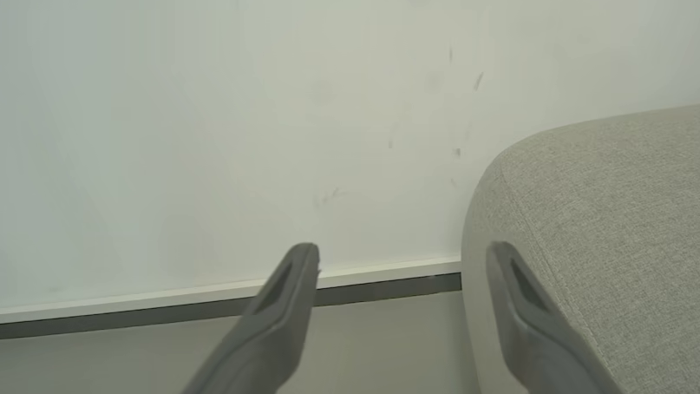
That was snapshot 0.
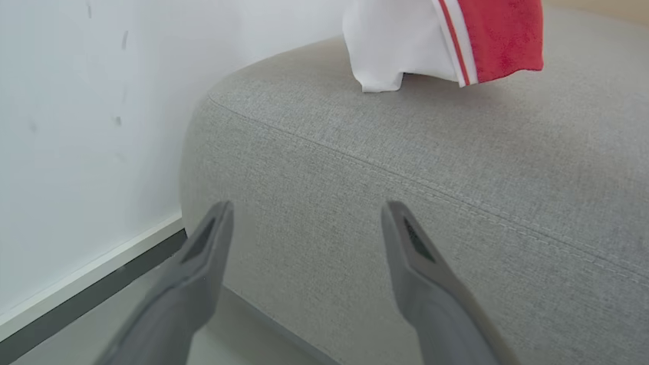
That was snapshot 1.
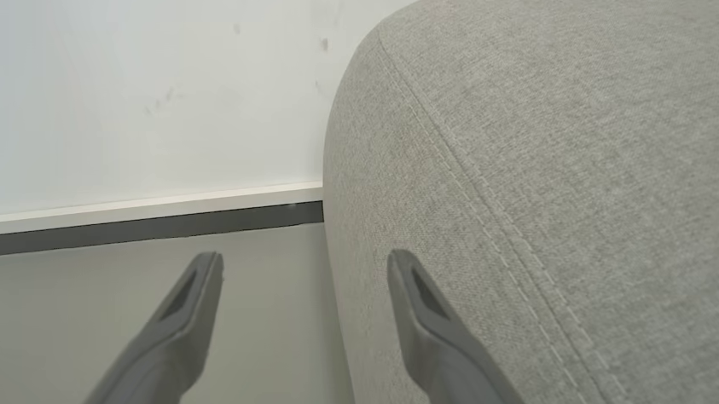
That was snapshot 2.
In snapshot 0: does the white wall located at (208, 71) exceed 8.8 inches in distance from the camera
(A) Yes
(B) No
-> A
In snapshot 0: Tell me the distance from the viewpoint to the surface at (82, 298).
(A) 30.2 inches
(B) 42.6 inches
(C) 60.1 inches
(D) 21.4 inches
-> A
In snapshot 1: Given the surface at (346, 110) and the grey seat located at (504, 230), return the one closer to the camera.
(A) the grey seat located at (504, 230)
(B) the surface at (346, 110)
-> A
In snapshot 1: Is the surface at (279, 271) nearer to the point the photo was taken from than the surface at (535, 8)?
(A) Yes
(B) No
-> B
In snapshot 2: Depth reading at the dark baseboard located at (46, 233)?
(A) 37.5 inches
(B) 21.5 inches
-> B
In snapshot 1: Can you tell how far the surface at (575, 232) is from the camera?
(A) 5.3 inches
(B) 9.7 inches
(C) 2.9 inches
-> B
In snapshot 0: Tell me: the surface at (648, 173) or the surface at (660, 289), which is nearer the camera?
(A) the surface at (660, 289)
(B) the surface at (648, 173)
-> A
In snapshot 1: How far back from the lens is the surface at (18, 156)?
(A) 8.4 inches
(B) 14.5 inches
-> B
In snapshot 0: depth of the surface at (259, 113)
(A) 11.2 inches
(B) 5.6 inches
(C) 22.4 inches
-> C
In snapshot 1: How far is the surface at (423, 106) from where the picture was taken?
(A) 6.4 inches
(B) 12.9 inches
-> B
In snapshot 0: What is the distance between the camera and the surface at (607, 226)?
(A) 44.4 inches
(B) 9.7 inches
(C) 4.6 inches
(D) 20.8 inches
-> B
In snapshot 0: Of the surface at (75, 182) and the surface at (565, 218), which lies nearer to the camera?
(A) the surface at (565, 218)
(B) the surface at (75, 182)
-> A
